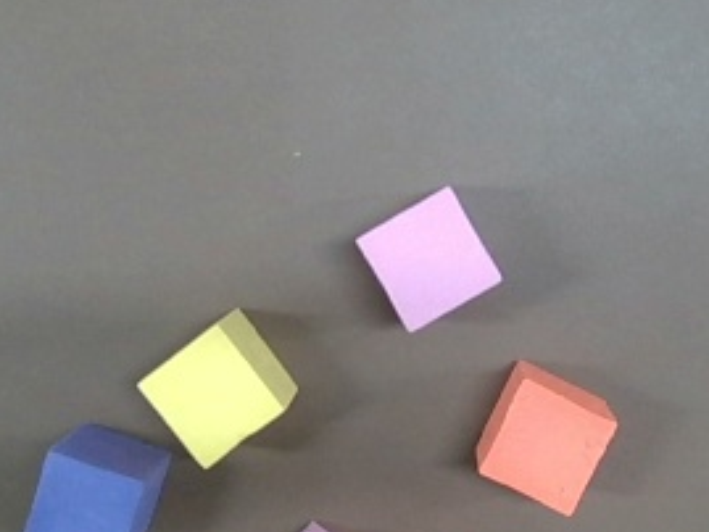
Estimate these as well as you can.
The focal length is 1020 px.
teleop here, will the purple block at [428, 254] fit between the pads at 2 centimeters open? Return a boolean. False
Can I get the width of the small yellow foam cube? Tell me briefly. About 7.4 centimeters.
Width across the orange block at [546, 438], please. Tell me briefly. Roughly 6.5 centimeters.
